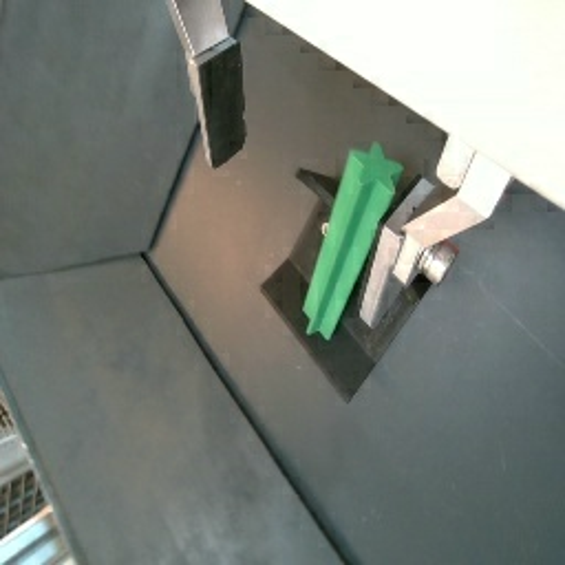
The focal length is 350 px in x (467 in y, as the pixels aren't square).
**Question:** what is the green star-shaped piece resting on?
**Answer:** it's resting on a black holder set on the gray surface.

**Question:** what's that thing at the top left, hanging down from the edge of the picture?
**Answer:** it's a metal gripper finger with a dark pad on its end.

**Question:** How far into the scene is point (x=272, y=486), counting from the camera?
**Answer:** 0.385 m

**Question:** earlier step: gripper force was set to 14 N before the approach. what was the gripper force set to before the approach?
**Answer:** the gripper force was set to 14 N.

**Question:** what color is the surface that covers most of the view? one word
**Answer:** gray

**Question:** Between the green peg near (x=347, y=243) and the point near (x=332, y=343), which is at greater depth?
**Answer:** the point near (x=332, y=343)

